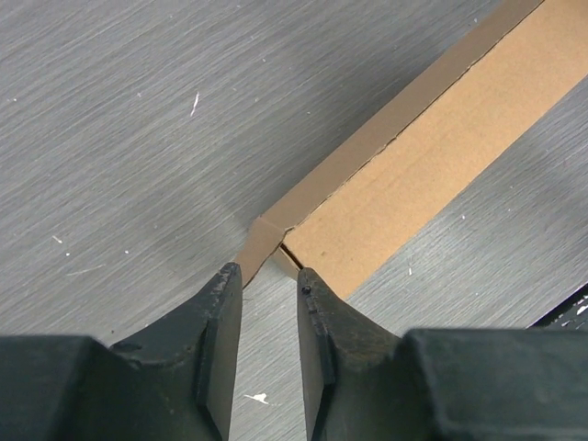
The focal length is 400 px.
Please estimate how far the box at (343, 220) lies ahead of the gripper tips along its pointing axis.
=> 5 centimetres
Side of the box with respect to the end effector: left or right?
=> right
